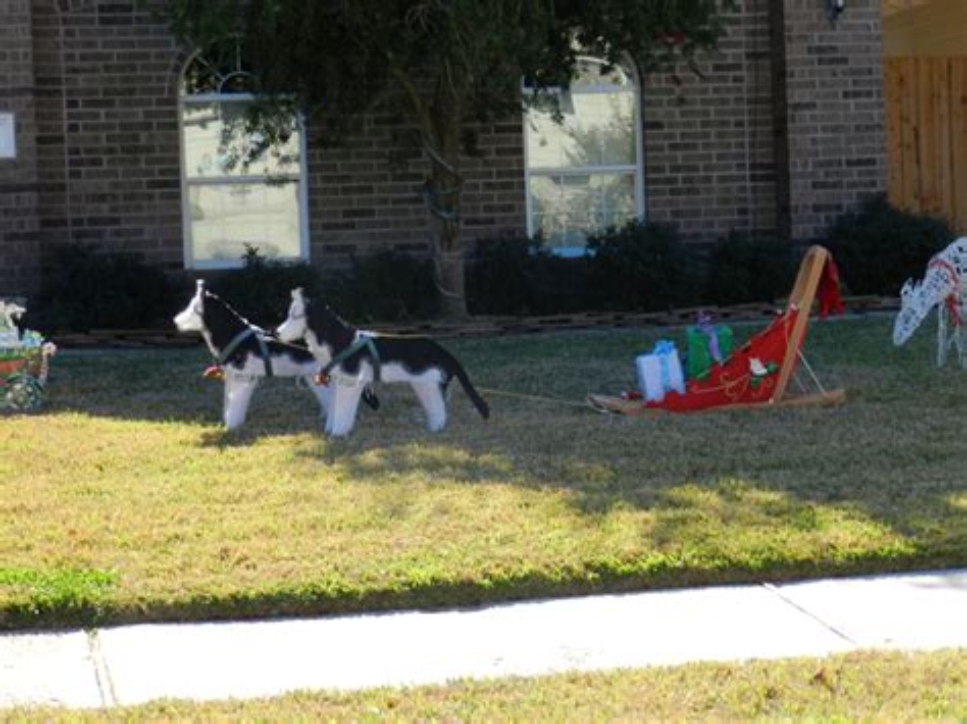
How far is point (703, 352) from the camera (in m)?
10.305
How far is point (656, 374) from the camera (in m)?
10.156
